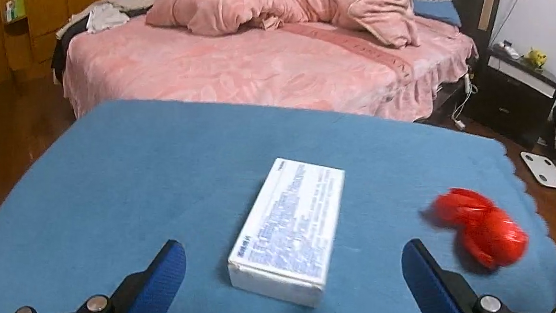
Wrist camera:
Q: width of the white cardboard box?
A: 0.056 metres
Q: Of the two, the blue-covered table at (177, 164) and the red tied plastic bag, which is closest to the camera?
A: the red tied plastic bag
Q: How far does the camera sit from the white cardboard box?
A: 0.177 metres
